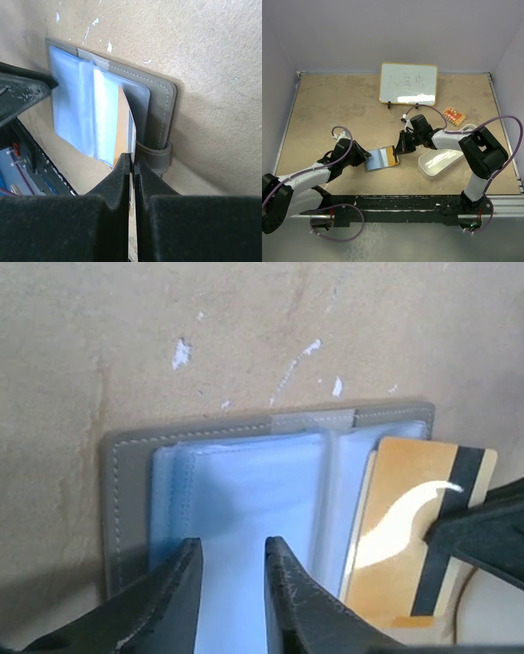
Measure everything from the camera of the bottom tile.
Distance from camera: which is greater, the surface at (485, 434) or the orange-gold card located at (393, 537)? The surface at (485, 434)
Depth to the surface at (199, 305), please. 0.141 m
What's the spatial distance between the surface at (485, 434) and the orange-gold card located at (393, 537)? 0.108 m
Estimate depth: the surface at (463, 470). 0.212 m
At what distance from the camera does the surface at (98, 596) appear? 0.143 m
Give an estimate of the distance between the surface at (98, 596) and the surface at (271, 495). 0.063 m
What distance separates the surface at (199, 305) from the surface at (522, 501)? 0.155 m
Range to the surface at (17, 304)? 0.110 m
